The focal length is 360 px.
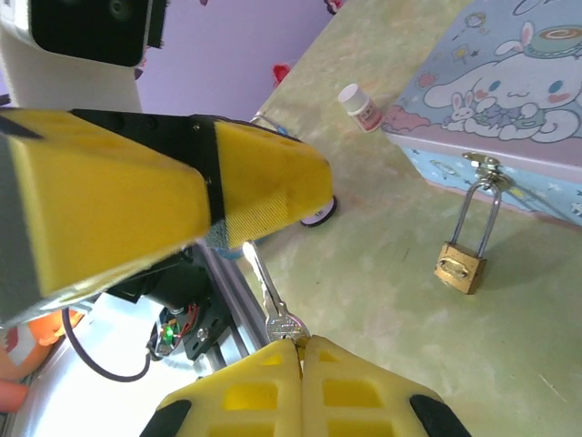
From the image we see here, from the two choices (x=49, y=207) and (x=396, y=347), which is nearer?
(x=49, y=207)

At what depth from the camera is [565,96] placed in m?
0.18

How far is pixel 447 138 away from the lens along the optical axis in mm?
219

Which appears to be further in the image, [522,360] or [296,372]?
[522,360]

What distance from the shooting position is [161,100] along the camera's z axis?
657mm

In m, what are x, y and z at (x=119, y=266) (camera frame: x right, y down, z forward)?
(-0.037, 0.010, 0.074)

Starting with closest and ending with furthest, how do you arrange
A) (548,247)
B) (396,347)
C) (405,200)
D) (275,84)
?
1. (548,247)
2. (396,347)
3. (405,200)
4. (275,84)

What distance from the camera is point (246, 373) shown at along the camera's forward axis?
0.239ft

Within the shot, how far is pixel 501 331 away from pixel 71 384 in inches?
27.32

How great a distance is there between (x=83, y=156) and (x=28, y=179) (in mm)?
11

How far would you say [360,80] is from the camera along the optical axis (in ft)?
1.55

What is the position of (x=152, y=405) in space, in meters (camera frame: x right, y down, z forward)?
(-0.169, 0.223, 0.420)

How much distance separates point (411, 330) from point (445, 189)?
11.9 centimetres

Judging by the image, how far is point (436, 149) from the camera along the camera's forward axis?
23.5cm

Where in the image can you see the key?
(283,322)

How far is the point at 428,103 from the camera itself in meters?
0.25

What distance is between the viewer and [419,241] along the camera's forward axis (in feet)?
0.93

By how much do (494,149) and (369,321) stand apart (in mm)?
155
